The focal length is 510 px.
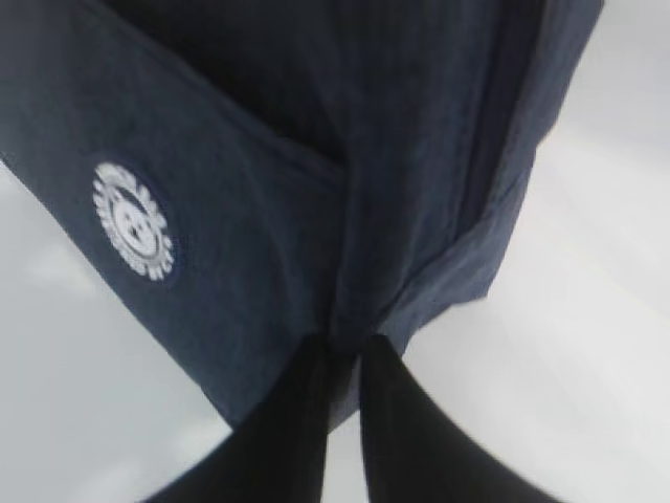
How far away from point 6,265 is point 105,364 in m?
0.075

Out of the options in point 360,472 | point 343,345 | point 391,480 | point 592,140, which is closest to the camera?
point 391,480

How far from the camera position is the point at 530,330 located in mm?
236

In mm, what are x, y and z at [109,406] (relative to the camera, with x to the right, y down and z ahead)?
(-98, 74, 224)

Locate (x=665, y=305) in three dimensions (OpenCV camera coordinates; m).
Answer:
(0.152, 0.033, 0.240)

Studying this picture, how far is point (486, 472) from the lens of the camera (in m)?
0.068

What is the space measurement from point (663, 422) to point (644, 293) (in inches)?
2.25

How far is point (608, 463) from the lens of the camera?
213mm

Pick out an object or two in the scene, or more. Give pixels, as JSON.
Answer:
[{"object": "round white logo", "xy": [133, 221]}]

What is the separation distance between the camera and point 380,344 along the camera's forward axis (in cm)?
11.1

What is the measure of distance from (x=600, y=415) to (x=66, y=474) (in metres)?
0.224

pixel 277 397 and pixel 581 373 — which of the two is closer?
pixel 277 397

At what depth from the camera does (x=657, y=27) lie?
314mm

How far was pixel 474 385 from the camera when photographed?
226 mm

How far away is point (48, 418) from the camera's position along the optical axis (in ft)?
0.730

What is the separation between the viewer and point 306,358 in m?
0.102
